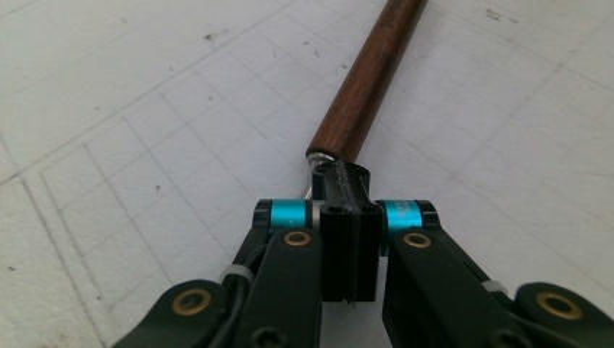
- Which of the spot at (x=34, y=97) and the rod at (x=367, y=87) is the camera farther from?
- the spot at (x=34, y=97)
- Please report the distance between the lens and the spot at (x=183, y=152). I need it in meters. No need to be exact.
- about 0.13 meters
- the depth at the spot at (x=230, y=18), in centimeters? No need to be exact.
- about 17 centimeters
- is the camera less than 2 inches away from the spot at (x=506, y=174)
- no
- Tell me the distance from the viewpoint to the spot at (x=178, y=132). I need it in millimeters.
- about 137 millimeters
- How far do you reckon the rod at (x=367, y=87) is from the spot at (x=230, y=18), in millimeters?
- about 103 millimeters
